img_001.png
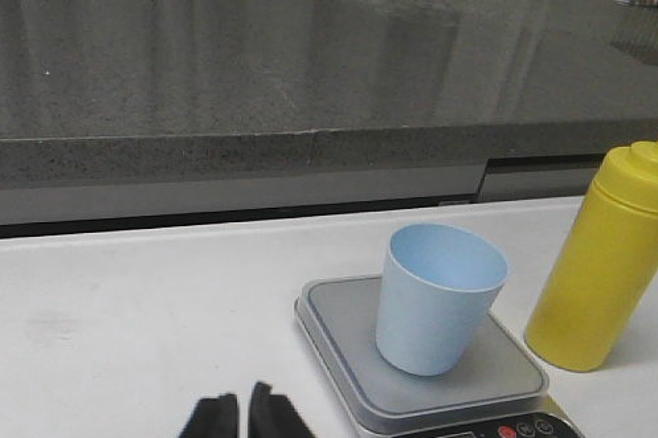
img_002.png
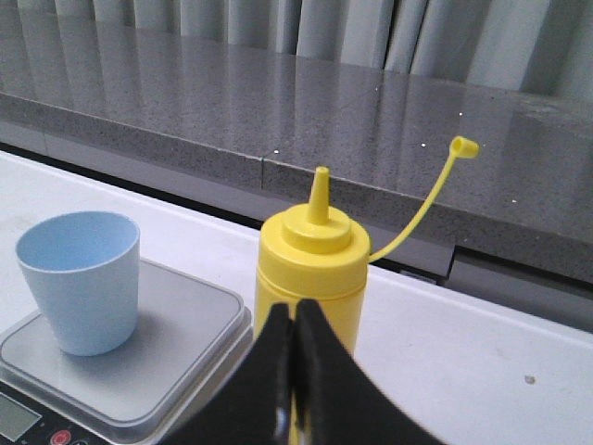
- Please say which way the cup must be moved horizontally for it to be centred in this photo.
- Right
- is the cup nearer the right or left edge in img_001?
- Right
